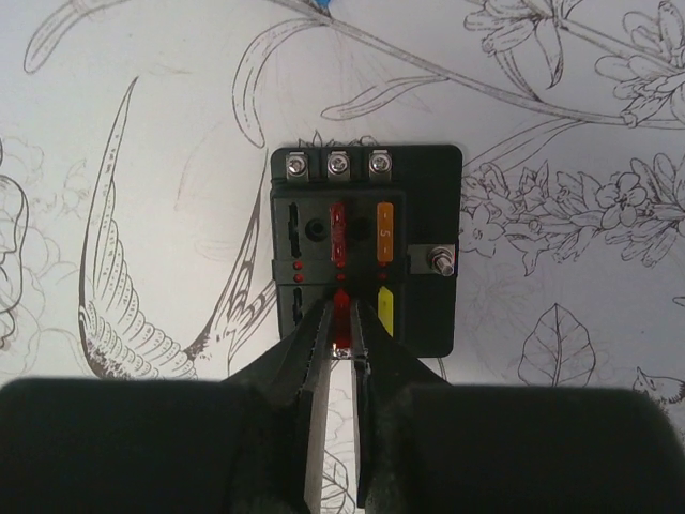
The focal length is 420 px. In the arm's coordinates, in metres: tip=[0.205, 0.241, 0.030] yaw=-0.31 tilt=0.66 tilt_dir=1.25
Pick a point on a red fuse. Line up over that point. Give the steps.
Red fuse: at (338, 246)
Spot straight below the gripper: (329, 310)
Gap right in the image ≈ 0.003 m
Gap up in the image ≈ 0.022 m
Image right, in the arm's axes = (cos(yaw), sin(yaw)) = (cos(-0.31), sin(-0.31)) = (0.952, -0.305)
Image up, in the arm's axes = (-sin(yaw), cos(yaw)) = (0.305, 0.952)
Move = gap right × image right + gap up × image up = 0.003 × (0.952, -0.305) + 0.022 × (0.305, 0.952) = (0.010, 0.020) m
New position = tip + move = (0.205, 0.241) + (0.010, 0.020) = (0.215, 0.261) m
Length of the move = √(0.010² + 0.020²) = 0.022 m
Lined up already (within 0.02 m)? 0.022 ≥ 0.02, so no
